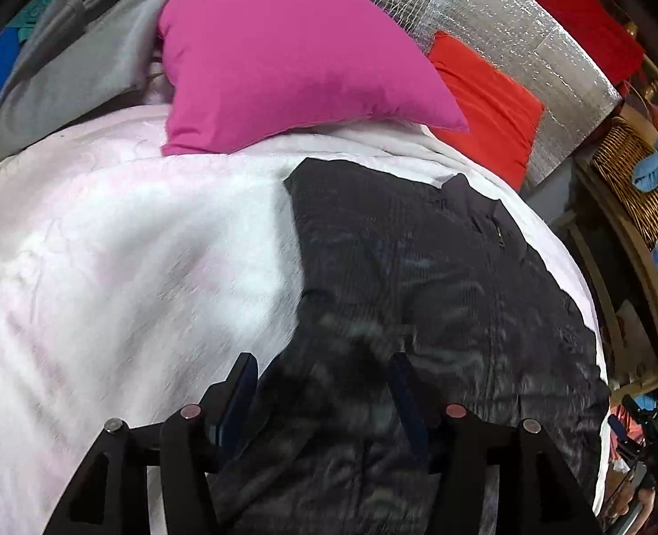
So how far away from us is the point at (365, 77) in this picture? Tell me briefly. In this image, the depth of the point at (365, 77) is roughly 24.1 centimeters.
Is the point at (163, 112) further back in the scene than the point at (112, 182)? (yes/no) yes
camera to the point at (441, 147) distance pls
Tell me briefly. From where the picture was taken, the point at (441, 147) is about 43.6 centimeters away.
